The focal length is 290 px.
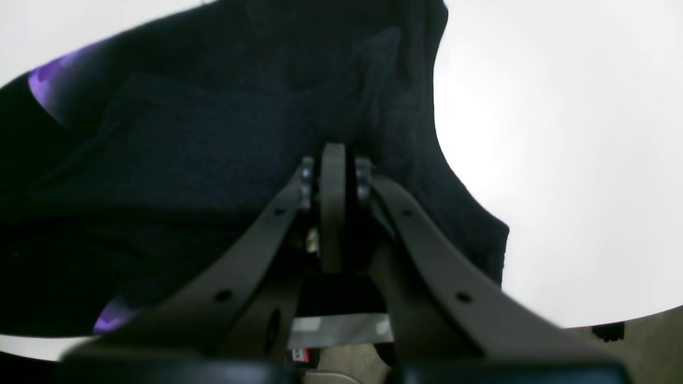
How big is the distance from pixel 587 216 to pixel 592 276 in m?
0.038

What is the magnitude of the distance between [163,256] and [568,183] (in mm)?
243

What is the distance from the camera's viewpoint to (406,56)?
16.2 cm

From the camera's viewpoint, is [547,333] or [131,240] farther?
[131,240]

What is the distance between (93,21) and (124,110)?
0.278 ft

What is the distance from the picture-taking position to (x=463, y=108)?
18.0 cm

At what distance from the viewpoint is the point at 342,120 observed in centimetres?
16.4

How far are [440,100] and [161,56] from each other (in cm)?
16.1

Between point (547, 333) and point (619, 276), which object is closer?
point (547, 333)

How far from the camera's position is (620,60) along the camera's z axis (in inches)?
6.77

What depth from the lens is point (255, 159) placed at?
166 mm

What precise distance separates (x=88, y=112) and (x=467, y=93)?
222 millimetres

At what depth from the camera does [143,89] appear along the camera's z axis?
6.40 inches

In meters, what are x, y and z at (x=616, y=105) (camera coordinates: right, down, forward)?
(0.165, -0.052, 0.174)

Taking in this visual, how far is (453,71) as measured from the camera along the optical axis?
179mm

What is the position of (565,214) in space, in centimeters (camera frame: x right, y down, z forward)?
(13.8, 1.4, 18.0)

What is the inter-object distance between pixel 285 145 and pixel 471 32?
13.2 centimetres

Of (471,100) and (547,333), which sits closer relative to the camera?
(547,333)

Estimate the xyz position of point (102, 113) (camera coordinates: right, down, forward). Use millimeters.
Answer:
(-135, -44, 163)

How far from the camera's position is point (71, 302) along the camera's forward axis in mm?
165

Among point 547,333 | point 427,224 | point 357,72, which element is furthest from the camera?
point 357,72

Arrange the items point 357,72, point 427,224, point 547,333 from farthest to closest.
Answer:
point 357,72 > point 427,224 > point 547,333

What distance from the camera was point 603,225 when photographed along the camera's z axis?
0.179 meters
